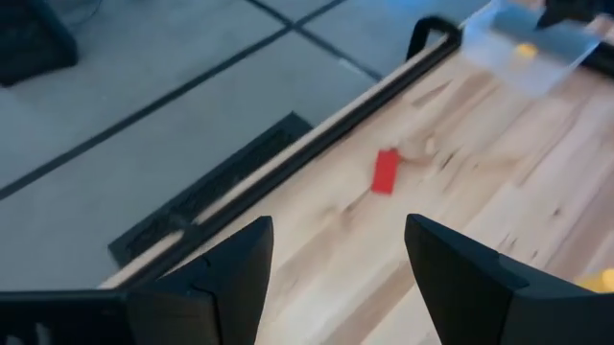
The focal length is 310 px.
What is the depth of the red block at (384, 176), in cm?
46.5
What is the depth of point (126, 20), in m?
2.27
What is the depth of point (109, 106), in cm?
181.4
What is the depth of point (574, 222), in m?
0.41
